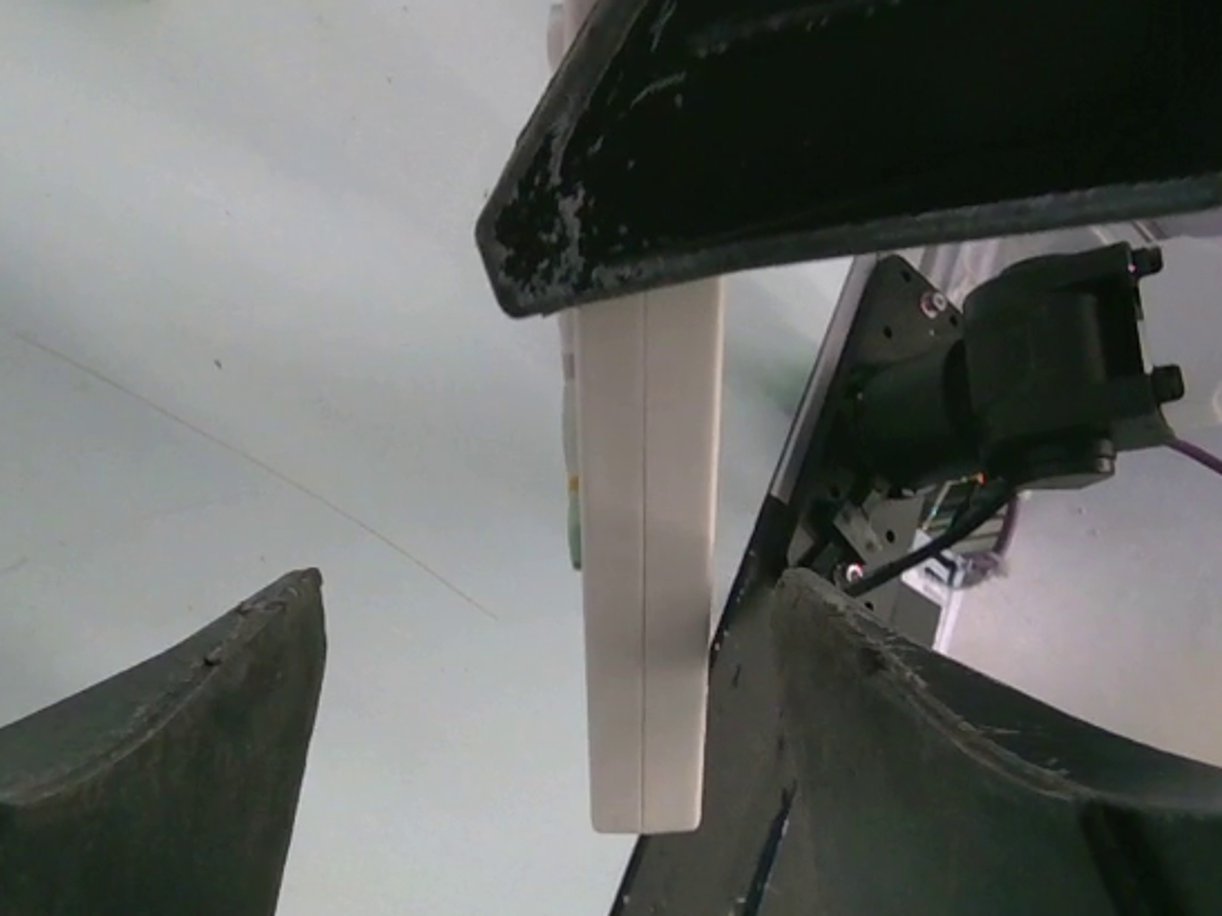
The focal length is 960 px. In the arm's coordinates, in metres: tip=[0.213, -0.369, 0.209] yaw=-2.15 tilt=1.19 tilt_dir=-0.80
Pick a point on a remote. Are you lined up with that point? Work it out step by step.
Remote: at (646, 561)
Where the gripper would land if lowered vertically: (548, 595)
Error right in the picture ≈ 0.005 m
Error up in the picture ≈ 0.003 m
Picture right, in the arm's axes = (cos(yaw), sin(yaw)) = (cos(-2.15), sin(-2.15)) = (-0.547, -0.837)
Picture up, in the arm's axes = (-sin(yaw), cos(yaw)) = (0.837, -0.547)
Move = error right × picture right + error up × picture up = 0.005 × (-0.547, -0.837) + 0.003 × (0.837, -0.547) = (0.000, -0.006) m
Goal = tip + move = (0.213, -0.369) + (0.000, -0.006) = (0.213, -0.375) m
Distance to move = √(0.000² + (-0.006)²) = 0.006 m
Lined up (within 0.02 m)? 0.006 < 0.02, so yes
